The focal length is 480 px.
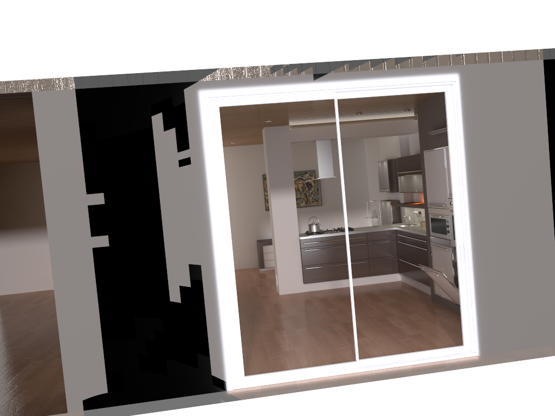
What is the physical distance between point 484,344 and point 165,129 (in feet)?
11.5

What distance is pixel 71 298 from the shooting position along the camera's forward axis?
403cm

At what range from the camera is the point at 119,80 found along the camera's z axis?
4020 millimetres

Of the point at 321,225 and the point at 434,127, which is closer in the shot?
the point at 434,127

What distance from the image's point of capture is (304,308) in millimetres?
6773

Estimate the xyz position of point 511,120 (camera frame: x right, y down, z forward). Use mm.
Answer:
(2173, -811, 4455)

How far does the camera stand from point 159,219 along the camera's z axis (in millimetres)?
4095

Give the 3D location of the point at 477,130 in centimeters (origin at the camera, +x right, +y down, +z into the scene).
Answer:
(184, -71, 442)

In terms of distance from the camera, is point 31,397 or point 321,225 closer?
point 31,397

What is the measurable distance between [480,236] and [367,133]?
3.71 meters

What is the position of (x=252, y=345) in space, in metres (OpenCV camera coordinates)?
(-0.28, 1.54, 5.39)

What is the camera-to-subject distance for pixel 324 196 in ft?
35.4

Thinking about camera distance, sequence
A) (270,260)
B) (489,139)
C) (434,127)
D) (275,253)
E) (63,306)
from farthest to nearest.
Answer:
(270,260) > (275,253) > (434,127) > (489,139) > (63,306)

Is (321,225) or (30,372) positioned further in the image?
(321,225)

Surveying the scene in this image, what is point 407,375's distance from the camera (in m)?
4.42

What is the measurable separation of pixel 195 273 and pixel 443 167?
11.3 ft

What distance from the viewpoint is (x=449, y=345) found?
4840 mm

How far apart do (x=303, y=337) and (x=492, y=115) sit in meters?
3.07

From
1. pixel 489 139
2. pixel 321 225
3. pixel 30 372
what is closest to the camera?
pixel 489 139

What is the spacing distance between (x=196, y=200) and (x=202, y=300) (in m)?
0.87

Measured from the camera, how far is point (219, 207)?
164 inches

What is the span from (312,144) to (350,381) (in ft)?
23.0

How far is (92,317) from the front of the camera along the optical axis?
4058 millimetres
